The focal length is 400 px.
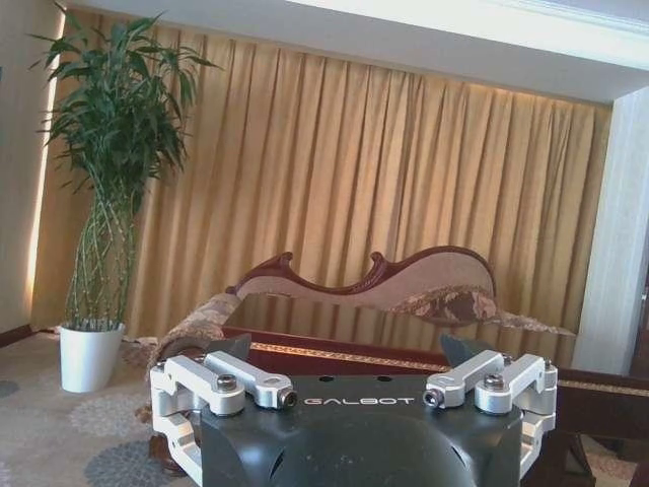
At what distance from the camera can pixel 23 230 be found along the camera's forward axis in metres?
2.69

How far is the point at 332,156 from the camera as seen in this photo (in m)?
3.00

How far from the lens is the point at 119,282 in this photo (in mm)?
2396

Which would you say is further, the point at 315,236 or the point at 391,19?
the point at 315,236

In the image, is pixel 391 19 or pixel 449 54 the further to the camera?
pixel 449 54

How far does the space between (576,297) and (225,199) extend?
9.412 ft

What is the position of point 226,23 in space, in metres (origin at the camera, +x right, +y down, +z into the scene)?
(-0.638, -1.441, 2.544)

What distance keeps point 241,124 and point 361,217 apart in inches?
44.10

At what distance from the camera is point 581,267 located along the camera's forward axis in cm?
317.2

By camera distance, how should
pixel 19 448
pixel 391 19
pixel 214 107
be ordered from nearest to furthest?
pixel 19 448 → pixel 391 19 → pixel 214 107

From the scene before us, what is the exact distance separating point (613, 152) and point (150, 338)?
3.51m

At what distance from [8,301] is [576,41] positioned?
389.0 centimetres

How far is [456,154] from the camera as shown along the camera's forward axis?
3.09 meters

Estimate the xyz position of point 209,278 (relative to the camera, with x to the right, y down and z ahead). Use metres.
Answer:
(-0.868, 0.224, 2.970)

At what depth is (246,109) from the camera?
2.93 metres

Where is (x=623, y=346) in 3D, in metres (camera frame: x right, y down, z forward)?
(1.772, 0.585, 2.362)

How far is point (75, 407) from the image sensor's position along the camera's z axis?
78.72 inches

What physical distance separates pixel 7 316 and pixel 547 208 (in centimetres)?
402.2

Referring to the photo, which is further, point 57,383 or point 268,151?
point 268,151

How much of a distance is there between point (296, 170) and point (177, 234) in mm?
987

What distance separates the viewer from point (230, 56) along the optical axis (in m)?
2.90

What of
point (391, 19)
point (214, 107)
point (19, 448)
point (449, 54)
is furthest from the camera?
point (214, 107)

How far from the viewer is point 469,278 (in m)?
2.50
